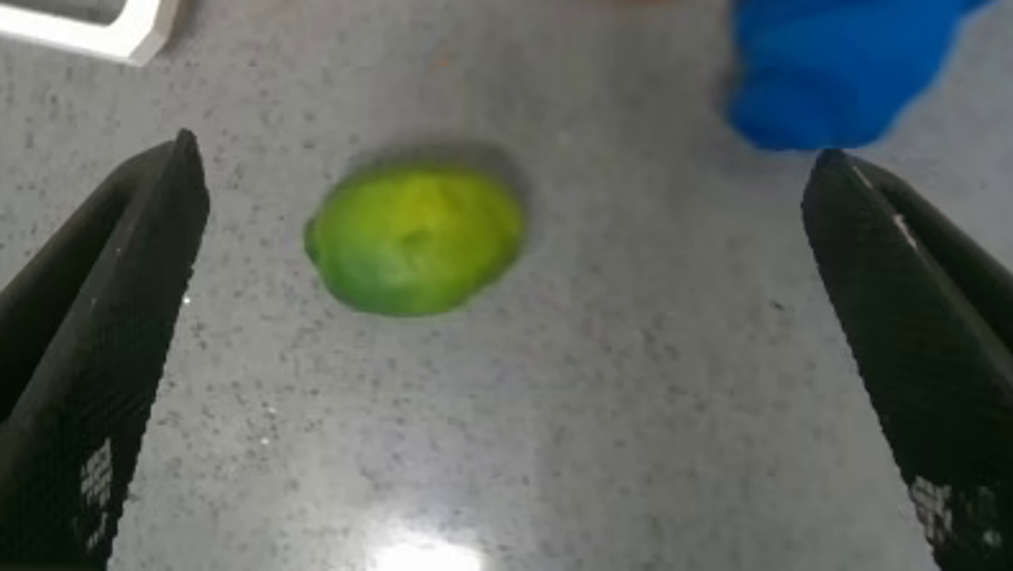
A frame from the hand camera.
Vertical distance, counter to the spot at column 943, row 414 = 27.3 centimeters
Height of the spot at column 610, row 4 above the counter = 0.0 centimeters
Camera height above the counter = 36.8 centimeters
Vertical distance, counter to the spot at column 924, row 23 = 4.9 centimeters
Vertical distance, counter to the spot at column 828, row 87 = 4.9 centimeters
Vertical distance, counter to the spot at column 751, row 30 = 3.8 centimeters
